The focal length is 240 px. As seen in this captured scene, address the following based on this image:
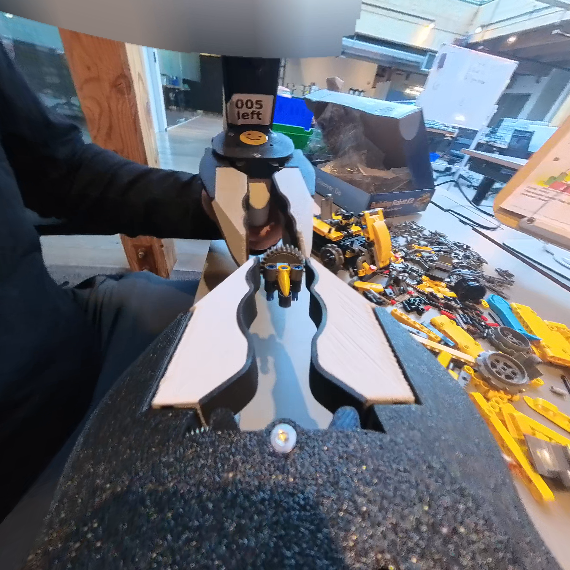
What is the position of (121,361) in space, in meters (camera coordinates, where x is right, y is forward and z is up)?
(-0.194, 0.285, -0.091)

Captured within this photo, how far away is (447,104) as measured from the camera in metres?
2.647

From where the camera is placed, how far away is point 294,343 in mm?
230

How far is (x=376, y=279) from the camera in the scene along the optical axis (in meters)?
0.336

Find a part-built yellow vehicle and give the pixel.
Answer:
[348, 237]

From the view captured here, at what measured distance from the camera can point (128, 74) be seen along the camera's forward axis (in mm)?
793

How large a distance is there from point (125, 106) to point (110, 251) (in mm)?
862

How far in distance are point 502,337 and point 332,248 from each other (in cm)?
20.9

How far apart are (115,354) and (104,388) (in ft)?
0.146

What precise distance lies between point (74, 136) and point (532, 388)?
1.879 feet

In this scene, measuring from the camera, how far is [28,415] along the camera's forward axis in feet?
0.617

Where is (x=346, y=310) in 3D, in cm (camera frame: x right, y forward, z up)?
(2.4, 9.5, -1.0)

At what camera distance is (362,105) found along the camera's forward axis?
18.79 inches

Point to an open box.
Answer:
(370, 160)

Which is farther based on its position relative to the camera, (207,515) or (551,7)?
(551,7)

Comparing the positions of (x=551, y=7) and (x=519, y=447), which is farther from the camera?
(x=551, y=7)

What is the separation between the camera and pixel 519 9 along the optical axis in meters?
4.637

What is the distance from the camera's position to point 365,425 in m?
0.065

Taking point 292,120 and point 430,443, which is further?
point 292,120
